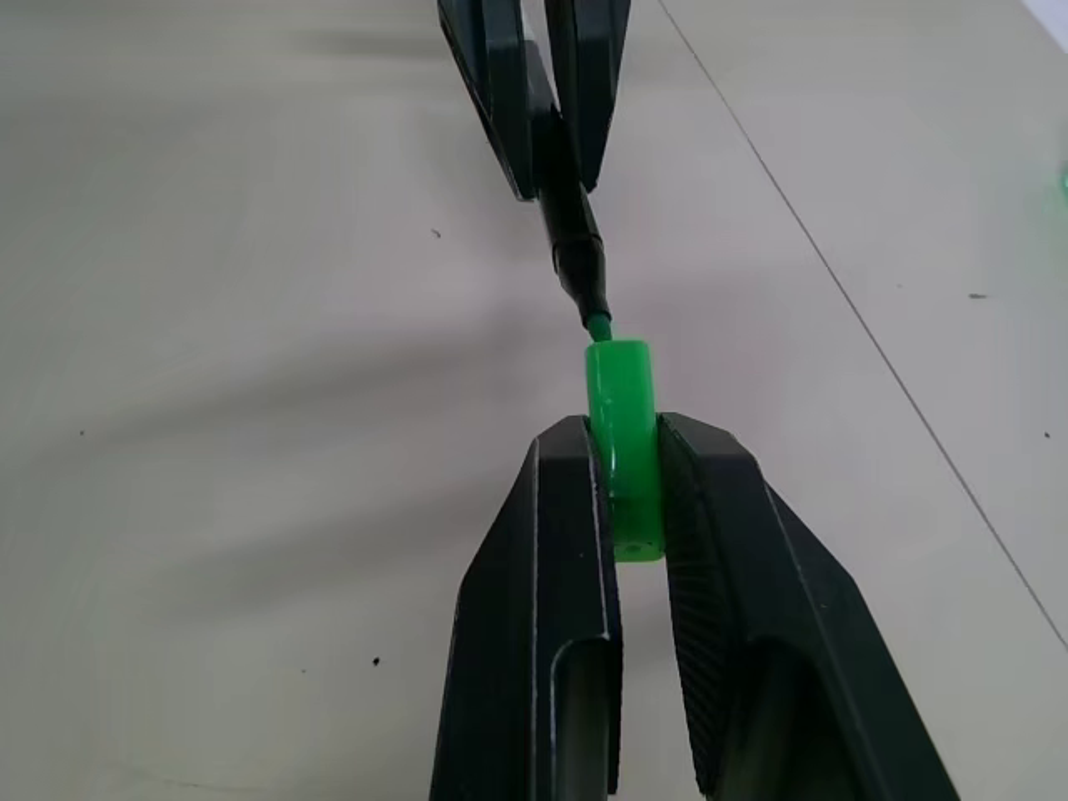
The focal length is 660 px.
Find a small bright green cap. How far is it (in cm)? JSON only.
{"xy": [626, 438], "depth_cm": 9.4}
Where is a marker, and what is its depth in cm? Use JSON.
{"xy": [573, 254], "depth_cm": 12.6}
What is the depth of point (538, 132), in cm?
14.4
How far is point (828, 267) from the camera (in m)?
0.26
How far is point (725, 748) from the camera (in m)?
0.07
